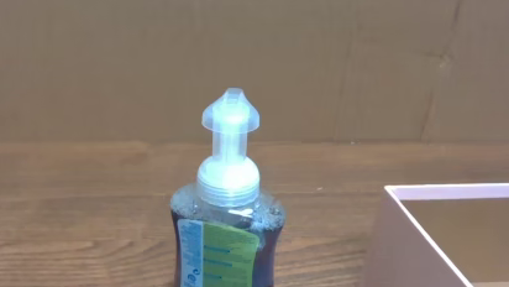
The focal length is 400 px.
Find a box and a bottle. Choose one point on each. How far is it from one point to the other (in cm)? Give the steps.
Box: at (492, 259), depth ≈ 34.4 cm
Bottle: at (229, 215), depth ≈ 26.1 cm
Difference in the image plane ≈ 23.2 cm
Depth difference = 34.4 − 26.1 = 8.3 cm
Distance = √(difference in the image plane² + depth difference²) = √(23.2² + 8.3²) = 24.6 cm
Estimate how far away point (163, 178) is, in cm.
51.3
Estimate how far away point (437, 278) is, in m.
0.231
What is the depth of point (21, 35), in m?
0.521
